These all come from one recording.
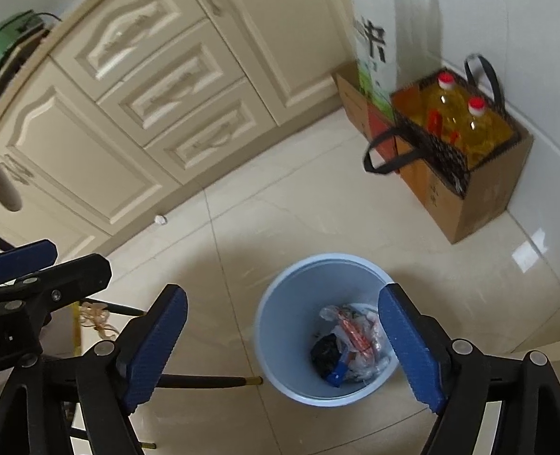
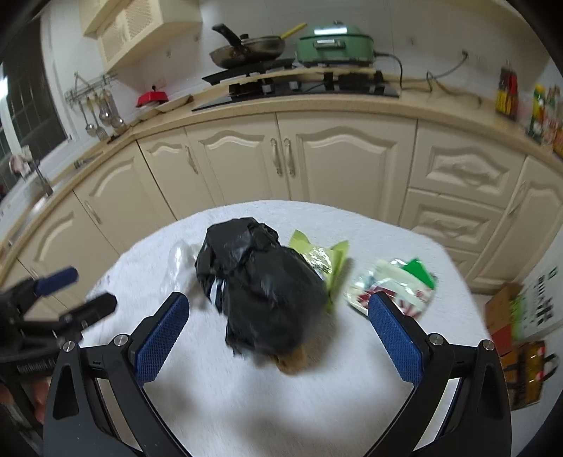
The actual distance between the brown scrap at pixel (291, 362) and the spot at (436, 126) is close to 22 in.
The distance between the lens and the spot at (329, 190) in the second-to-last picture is 32 in.
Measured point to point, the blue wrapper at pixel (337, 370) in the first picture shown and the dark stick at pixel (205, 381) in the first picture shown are 10 in apart.
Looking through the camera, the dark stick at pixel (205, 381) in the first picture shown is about 19 in away.
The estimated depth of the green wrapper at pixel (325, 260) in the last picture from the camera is 7 in.
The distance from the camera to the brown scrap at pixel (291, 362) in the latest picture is 5 in.
